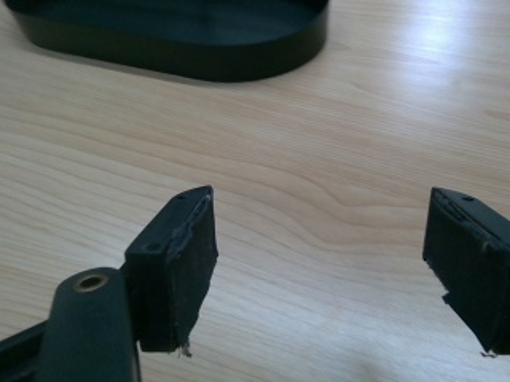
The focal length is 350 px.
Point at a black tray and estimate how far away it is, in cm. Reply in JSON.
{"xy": [251, 51], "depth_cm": 24.1}
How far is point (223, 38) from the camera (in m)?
0.298
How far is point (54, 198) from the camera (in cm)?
19.2
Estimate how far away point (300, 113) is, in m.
0.235
